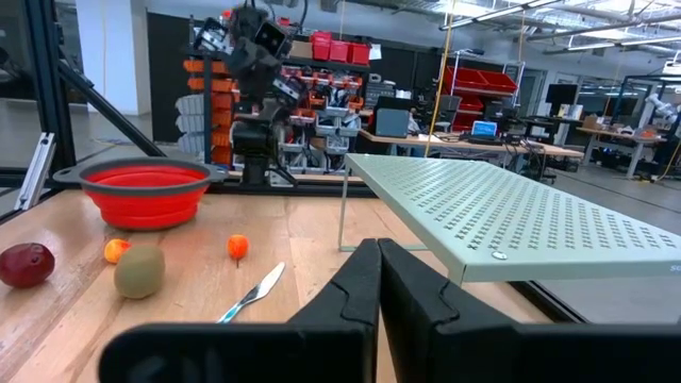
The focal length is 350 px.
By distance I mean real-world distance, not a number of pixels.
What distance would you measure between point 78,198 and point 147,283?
0.397 metres

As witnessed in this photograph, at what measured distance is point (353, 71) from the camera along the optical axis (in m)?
2.371

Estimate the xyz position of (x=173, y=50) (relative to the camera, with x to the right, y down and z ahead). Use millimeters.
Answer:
(-2162, -1822, 4352)

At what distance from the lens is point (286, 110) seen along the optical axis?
1.980 ft

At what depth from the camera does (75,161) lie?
0.665 meters

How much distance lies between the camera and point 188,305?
373 millimetres

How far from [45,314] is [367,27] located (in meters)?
5.294

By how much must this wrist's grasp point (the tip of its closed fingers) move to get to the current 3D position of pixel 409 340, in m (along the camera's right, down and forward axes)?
(0.003, 0.012, -0.039)

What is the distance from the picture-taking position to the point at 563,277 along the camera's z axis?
0.729 ft

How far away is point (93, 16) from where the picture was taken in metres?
4.412

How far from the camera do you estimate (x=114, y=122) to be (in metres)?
0.649

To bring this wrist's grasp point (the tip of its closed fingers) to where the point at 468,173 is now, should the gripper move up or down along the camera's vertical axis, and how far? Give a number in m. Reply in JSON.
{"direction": "up", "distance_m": 0.043}

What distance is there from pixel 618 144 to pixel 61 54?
7.055 m

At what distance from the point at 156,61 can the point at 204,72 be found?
2331mm

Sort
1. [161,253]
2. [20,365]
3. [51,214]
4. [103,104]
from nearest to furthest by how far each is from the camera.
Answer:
[20,365], [161,253], [51,214], [103,104]

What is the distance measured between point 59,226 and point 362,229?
0.482 m

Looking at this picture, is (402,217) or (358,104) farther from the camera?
(358,104)

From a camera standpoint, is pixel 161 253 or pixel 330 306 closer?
pixel 330 306

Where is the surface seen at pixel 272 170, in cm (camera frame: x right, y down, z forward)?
(-15.9, -5.0, 78.5)

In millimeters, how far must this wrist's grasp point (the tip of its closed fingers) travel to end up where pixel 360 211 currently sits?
606

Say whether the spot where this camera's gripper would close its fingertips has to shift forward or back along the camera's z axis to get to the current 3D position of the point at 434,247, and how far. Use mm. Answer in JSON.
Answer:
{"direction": "forward", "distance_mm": 129}

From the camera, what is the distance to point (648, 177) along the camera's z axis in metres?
5.286

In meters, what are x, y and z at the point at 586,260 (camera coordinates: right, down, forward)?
(0.161, 0.045, 0.224)

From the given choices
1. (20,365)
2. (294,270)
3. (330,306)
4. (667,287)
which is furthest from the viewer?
(667,287)

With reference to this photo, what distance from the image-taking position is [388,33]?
4.987 metres

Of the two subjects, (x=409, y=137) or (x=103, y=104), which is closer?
(x=103, y=104)

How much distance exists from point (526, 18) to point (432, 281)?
614.5cm
